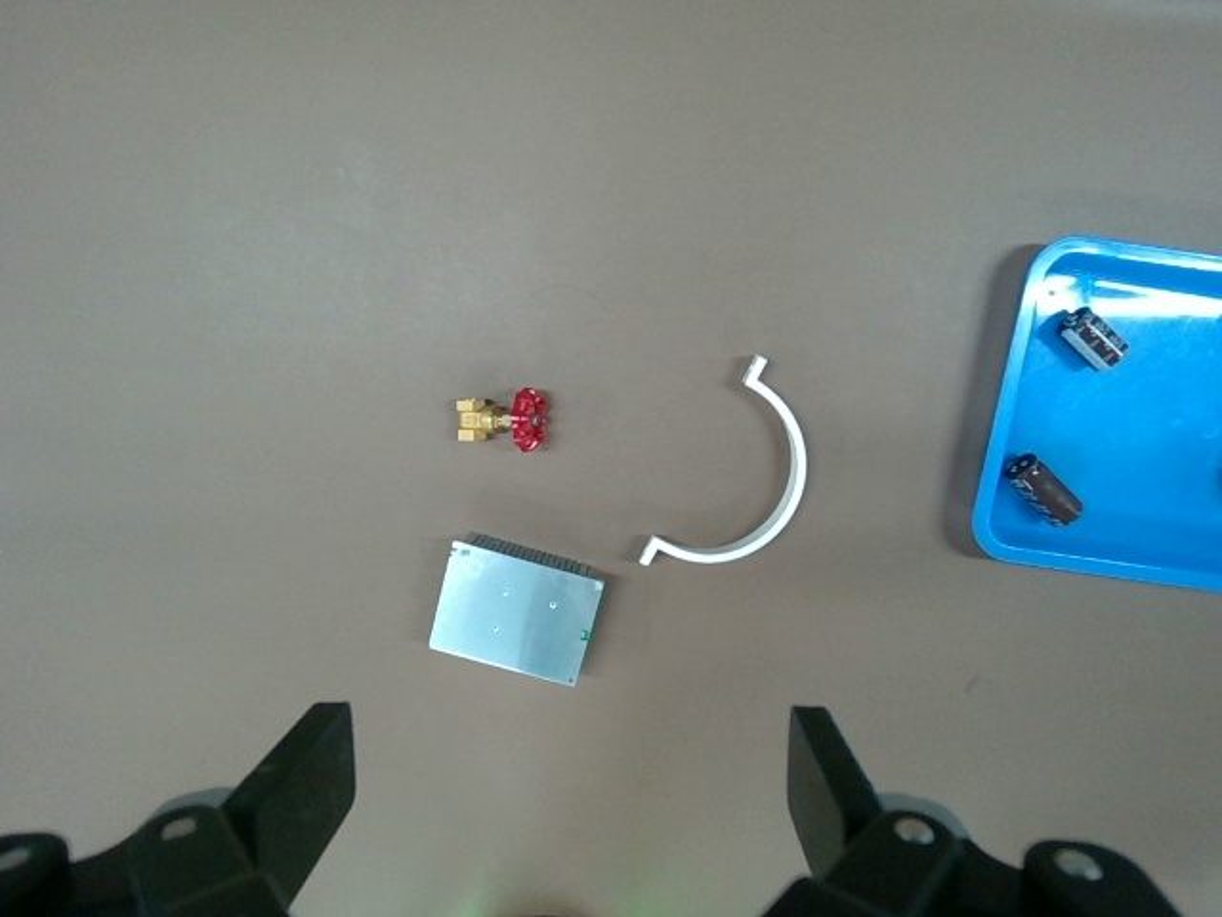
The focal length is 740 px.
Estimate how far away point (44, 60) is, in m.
0.592
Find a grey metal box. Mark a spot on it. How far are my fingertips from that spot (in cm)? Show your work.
Where the fingertips would meet: at (570, 746), depth ≈ 16.4 cm
Grey metal box: at (516, 606), depth ≈ 62.0 cm
Ahead = object depth - fingertip depth = 62.0 - 16.4 = 45.6 cm
Right of the fingertips ≈ -7.4 cm
Down from the fingertips ≈ 5.5 cm
Straight-line distance = √(ahead² + right² + down²) = √(45.6² + (-7.4)² + 5.5²) = 46.5 cm
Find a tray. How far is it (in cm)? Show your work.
Position in the image: (1131, 430)
Edge pixels: (1094, 572), (1139, 244)
Size in pixels = √((1139 - 1094)² + (572 - 244)²) = 331 px
Actual size ≈ 26.3 cm
Depth = focal length × actual size / size in pixels = 740 × 26.3 / 331 = 58.8 cm
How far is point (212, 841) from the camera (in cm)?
10.2
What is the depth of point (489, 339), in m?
0.621
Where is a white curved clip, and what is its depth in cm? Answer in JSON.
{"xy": [701, 554], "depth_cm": 62.4}
